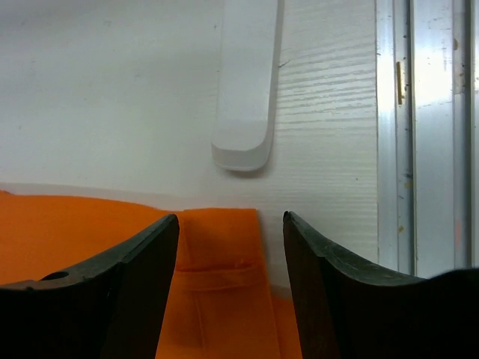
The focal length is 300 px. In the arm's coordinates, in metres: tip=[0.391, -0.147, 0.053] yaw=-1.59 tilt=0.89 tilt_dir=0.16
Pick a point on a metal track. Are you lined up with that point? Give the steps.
Metal track: pixel (430, 134)
Spot straight below the gripper: (239, 215)
Gap right in the image ≈ 0.102 m
Gap up in the image ≈ 0.042 m
Image right, in the arm's axes = (cos(yaw), sin(yaw)) = (cos(-1.59), sin(-1.59)) = (-0.019, -1.000)
Image up, in the arm's axes = (-sin(yaw), cos(yaw)) = (1.000, -0.019)
Move = gap right * image right + gap up * image up = 0.102 * (-0.019, -1.000) + 0.042 * (1.000, -0.019) = (0.040, -0.103) m
New position = tip + move = (0.391, -0.147) + (0.040, -0.103) = (0.431, -0.250) m
Length of the move = sqrt(0.040^2 + (-0.103)^2) = 0.110 m
Lined up (within 0.02 m)? 0.110 >= 0.02, so no
